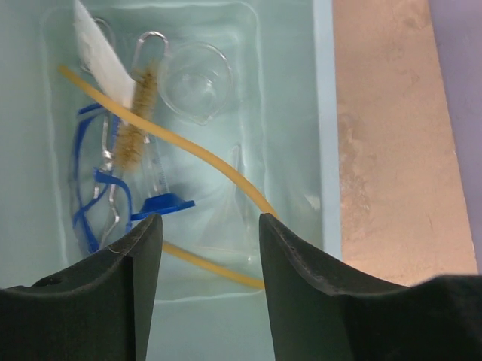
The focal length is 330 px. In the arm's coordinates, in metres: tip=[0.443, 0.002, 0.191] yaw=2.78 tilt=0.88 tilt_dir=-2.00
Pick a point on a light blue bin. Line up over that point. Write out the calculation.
Light blue bin: at (0, 43)
Where the gripper would land: (199, 197)
Gap right in the picture: about -0.129 m
Gap up in the picture: about 0.105 m
Picture right, in the arm's axes = (cos(yaw), sin(yaw)) = (cos(2.78), sin(2.78)) = (-0.935, 0.354)
Picture up, in the arm's axes = (-sin(yaw), cos(yaw)) = (-0.354, -0.935)
Move = gap right * picture right + gap up * picture up = -0.129 * (-0.935, 0.354) + 0.105 * (-0.354, -0.935) = (0.083, -0.144) m
Goal = tip + move = (0.443, 0.002) + (0.083, -0.144) = (0.526, -0.142) m
Length of the move = sqrt(0.083^2 + (-0.144)^2) = 0.166 m
Lined up before moving (within 0.02 m)? 0.166 >= 0.02, so no
